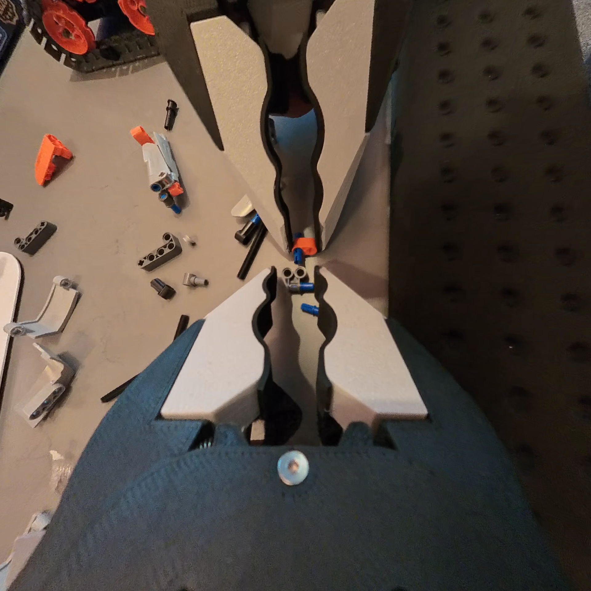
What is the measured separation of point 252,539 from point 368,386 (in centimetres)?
4.2

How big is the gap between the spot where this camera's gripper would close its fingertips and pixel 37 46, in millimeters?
404

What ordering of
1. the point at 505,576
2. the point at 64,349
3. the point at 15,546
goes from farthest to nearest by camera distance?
the point at 64,349
the point at 15,546
the point at 505,576

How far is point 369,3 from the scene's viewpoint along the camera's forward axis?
8.6cm

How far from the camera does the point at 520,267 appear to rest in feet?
0.379

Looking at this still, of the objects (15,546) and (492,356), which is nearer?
(492,356)

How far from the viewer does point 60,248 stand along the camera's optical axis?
0.201m

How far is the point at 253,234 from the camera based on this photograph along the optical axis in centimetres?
17.0

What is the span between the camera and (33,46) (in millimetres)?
275

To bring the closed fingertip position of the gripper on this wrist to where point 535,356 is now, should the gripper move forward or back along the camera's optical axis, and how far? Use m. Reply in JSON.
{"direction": "back", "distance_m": 0.045}

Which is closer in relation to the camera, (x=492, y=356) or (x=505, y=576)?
(x=505, y=576)

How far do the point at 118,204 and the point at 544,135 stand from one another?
281 mm

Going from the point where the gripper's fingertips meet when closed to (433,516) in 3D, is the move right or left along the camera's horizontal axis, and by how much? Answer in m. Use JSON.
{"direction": "right", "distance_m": 0.024}

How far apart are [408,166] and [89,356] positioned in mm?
240

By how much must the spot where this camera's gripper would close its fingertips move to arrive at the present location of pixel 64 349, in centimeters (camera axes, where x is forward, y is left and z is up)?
(2.7, 16.6, -5.4)

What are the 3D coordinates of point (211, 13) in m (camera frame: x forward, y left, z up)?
(0.088, 0.030, 0.100)

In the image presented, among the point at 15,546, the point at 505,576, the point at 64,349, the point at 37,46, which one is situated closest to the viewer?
the point at 505,576

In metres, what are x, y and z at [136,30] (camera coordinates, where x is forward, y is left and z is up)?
(0.233, 0.150, 0.250)

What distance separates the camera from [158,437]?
0.058m

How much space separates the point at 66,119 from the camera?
0.776 feet

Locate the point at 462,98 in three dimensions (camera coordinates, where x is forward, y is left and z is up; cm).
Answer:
(14.0, -9.5, 11.1)

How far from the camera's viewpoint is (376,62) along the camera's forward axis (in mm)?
95

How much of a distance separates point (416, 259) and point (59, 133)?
0.332 meters

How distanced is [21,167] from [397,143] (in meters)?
0.331

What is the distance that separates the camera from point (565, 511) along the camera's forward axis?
3.68 inches

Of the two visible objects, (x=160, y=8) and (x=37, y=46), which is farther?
(x=37, y=46)
